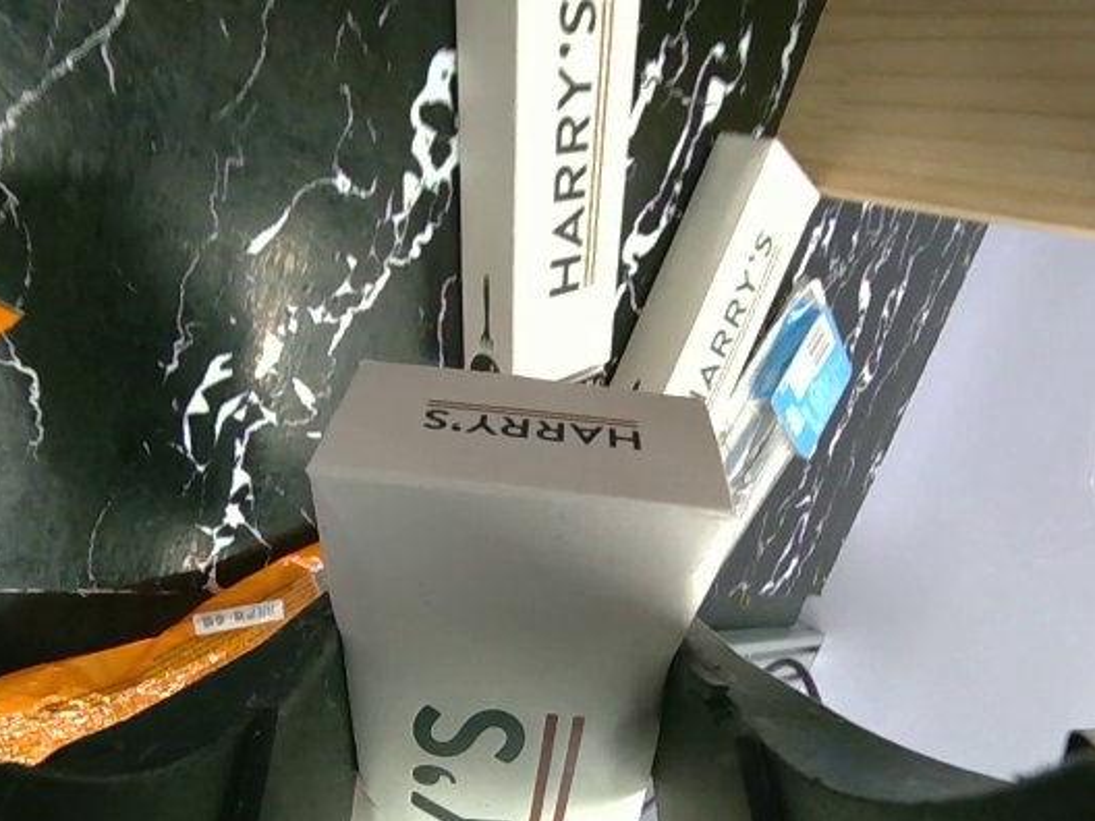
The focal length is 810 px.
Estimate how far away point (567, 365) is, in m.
0.32
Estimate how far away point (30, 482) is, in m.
0.23
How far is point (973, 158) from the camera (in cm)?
35.2
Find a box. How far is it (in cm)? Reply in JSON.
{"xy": [544, 63], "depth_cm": 25.4}
